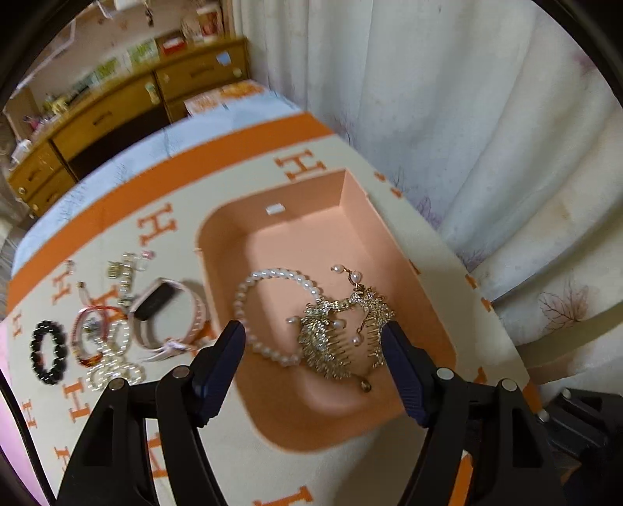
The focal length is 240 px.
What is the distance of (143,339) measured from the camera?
164mm

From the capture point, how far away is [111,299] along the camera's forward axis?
17.7 cm

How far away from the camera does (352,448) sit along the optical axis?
0.134 metres

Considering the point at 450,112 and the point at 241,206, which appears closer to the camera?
the point at 241,206

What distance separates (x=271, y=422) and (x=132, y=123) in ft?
3.437

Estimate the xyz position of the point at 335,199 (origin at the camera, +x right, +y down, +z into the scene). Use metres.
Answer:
(0.023, -0.060, 0.215)

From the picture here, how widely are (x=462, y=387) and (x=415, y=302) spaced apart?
9.7 centimetres

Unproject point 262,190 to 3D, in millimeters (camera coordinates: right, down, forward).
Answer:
(-36, -56, 174)

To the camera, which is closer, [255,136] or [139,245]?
[139,245]

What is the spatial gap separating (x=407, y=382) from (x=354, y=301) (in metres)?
0.106

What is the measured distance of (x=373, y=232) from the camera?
181mm

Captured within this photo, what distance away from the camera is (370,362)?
0.159 meters

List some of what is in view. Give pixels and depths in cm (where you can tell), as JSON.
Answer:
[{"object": "gold leaf hair comb", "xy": [343, 331], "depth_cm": 17.1}, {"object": "red bracelet", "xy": [91, 331]}, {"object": "wooden dresser", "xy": [129, 113]}, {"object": "white curtain", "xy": [467, 116], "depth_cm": 22.3}, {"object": "pink watch", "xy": [168, 311], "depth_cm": 17.7}, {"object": "peach tray", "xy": [350, 194], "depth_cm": 19.6}]

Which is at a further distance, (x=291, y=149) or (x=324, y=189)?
(x=291, y=149)

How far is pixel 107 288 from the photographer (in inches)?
7.17

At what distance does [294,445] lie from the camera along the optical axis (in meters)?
0.105

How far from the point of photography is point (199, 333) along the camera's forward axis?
0.560 feet

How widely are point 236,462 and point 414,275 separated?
18.7 centimetres
